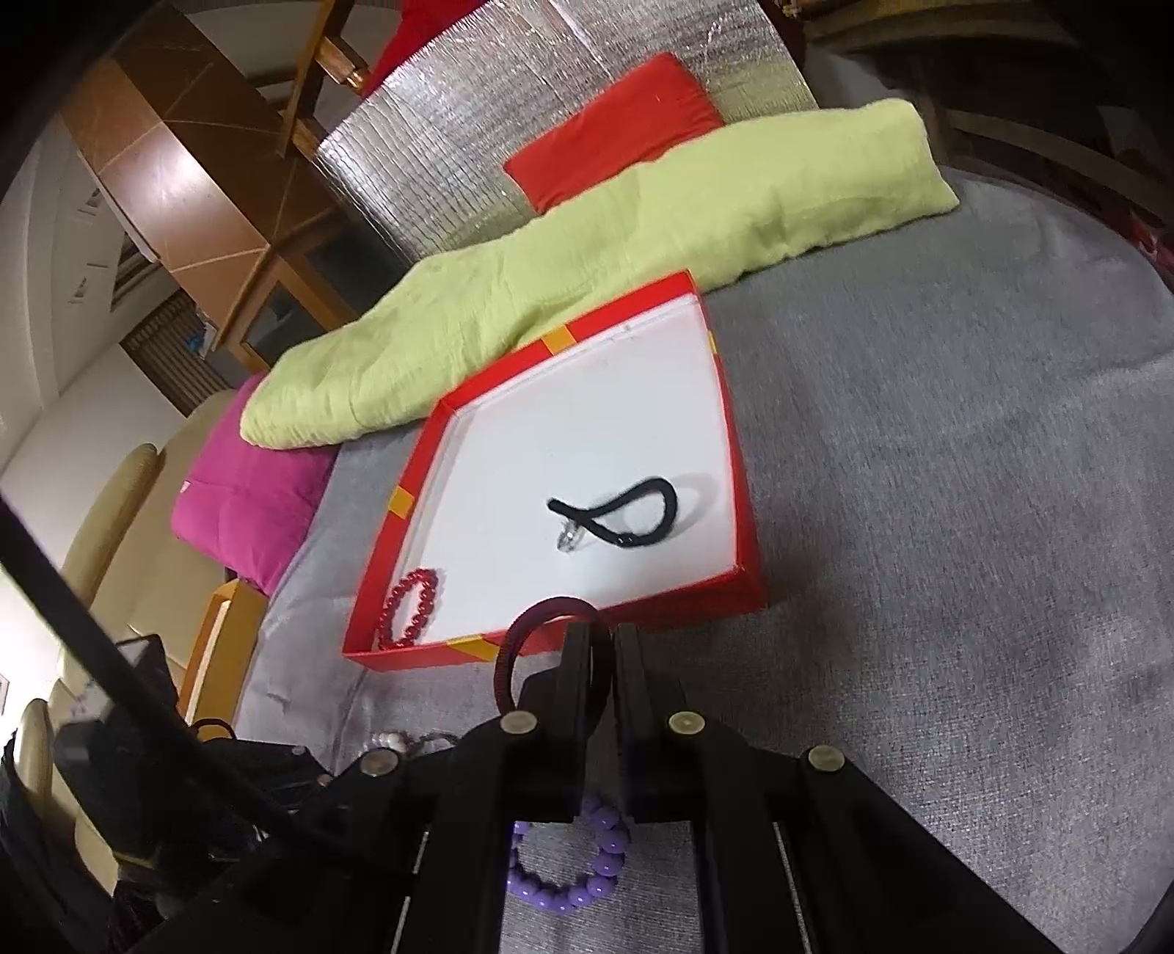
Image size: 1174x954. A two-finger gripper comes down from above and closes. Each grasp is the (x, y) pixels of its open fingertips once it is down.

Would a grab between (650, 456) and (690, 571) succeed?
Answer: Yes

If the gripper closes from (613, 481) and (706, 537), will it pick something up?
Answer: Yes

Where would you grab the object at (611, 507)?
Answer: [[568, 568], [712, 476]]

